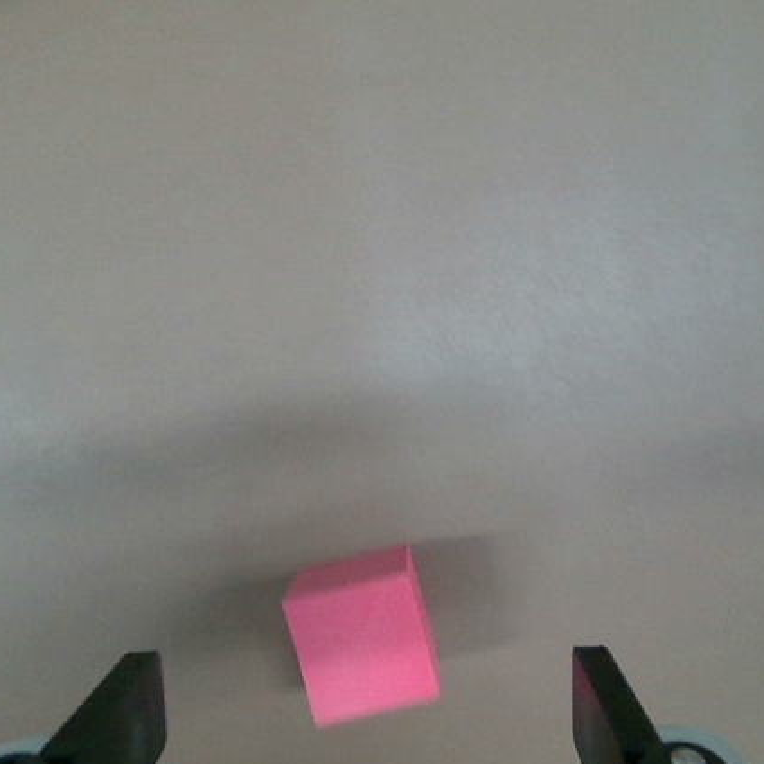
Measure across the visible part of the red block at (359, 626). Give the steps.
Actual size ≈ 7.7 cm
Opposite edges: (342, 559), (381, 713)
Apparent size = sqrt((381 - 342)^2 + (713 - 559)^2) = 159 px
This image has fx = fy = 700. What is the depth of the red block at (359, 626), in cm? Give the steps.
Distance from the camera = focal length * actual size / apparent size = 700 * 7.7 / 159 = 33.9 cm
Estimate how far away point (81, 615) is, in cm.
37.6
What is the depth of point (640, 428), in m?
0.371
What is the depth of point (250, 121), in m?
0.365
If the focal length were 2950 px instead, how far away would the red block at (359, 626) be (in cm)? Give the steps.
Distance from the camera = focal length * actual size / apparent size = 2950 * 7.7 / 159 = 142.9 cm
